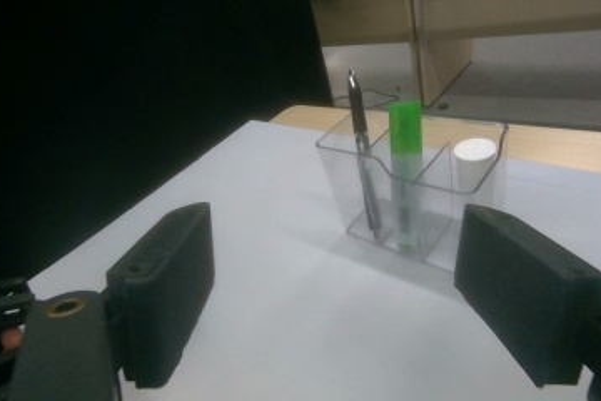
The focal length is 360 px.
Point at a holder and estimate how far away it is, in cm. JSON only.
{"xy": [416, 229], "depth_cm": 27.6}
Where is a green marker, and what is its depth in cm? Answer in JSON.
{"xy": [406, 111], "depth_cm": 27.5}
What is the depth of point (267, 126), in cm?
59.9
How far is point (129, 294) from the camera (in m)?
0.062
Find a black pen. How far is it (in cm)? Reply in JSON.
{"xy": [354, 91], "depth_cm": 30.6}
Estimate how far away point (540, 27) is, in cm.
136.3
